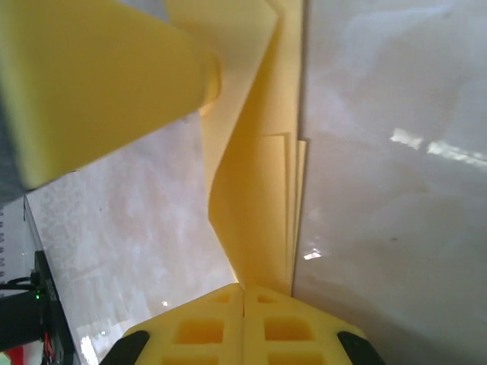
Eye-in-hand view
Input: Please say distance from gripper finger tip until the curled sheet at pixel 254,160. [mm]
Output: roughly 44 mm
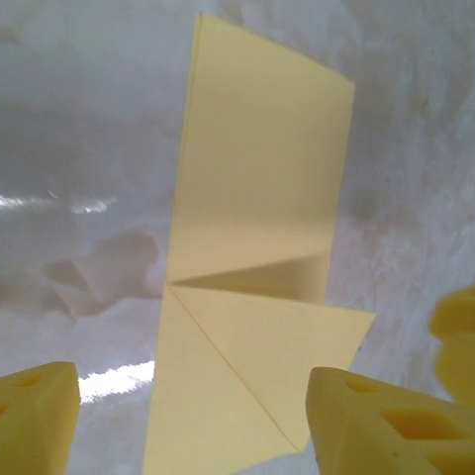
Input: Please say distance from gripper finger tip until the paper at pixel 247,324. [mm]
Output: roughly 85 mm
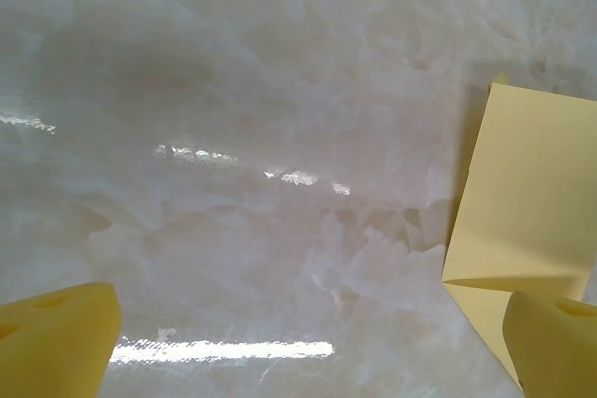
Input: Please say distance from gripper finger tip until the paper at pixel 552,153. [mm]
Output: roughly 143 mm
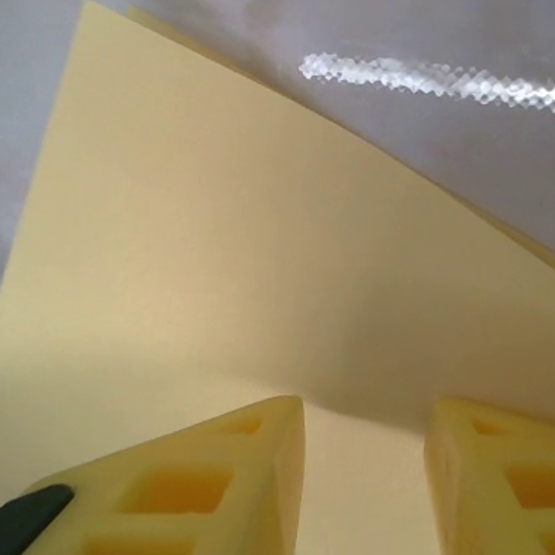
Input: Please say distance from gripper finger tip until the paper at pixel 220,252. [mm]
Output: roughly 39 mm
